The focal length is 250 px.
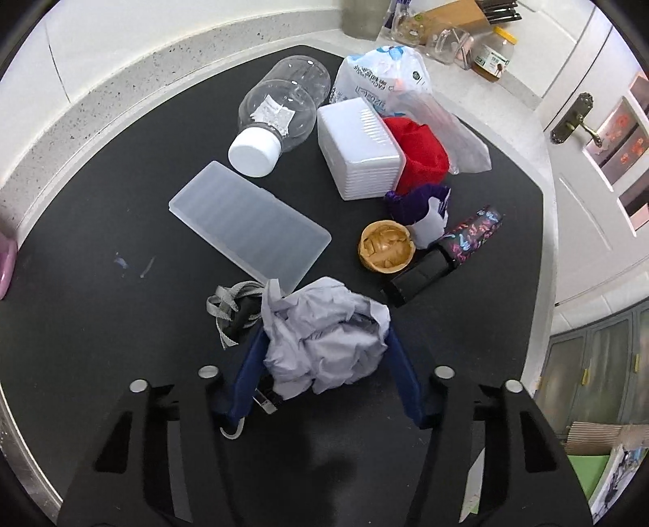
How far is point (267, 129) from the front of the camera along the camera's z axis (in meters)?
0.14

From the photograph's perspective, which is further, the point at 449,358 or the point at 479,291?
the point at 479,291

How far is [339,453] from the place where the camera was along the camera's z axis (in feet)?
0.36

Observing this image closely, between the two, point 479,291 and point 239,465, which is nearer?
point 239,465

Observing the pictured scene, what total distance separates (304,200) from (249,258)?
58mm

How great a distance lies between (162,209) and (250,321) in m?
0.11

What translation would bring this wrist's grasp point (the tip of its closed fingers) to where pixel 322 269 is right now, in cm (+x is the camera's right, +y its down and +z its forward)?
(0.0, -3.1, 2.0)

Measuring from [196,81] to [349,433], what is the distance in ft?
1.27

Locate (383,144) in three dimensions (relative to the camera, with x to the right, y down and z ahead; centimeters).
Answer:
(3.7, -7.2, 13.8)

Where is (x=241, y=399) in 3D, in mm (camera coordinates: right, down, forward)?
(-27, 45, 70)

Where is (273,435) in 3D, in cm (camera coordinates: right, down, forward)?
(-2.7, 9.4, 11.0)

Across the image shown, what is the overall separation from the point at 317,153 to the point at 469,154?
0.409ft

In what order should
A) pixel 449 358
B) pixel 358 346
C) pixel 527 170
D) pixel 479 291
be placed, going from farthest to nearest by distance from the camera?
pixel 527 170 → pixel 479 291 → pixel 449 358 → pixel 358 346

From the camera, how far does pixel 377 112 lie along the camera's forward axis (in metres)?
0.16

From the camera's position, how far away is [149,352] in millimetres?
115

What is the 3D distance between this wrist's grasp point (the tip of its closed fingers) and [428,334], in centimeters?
6.9

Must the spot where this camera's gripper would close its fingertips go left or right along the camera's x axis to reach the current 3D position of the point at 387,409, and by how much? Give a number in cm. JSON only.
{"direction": "right", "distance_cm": 3.7}

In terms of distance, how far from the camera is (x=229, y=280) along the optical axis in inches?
5.54

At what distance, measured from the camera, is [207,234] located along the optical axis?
142 mm

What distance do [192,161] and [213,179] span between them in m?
0.04

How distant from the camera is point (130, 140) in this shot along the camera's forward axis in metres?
0.17

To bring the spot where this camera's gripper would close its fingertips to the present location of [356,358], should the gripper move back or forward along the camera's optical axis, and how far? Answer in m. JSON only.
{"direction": "back", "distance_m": 0.030}

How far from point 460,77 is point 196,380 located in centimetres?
63.2

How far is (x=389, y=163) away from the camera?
0.455 feet

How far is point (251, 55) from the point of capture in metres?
0.27

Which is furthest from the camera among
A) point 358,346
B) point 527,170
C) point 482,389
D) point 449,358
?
point 527,170

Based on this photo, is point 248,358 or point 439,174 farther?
point 439,174
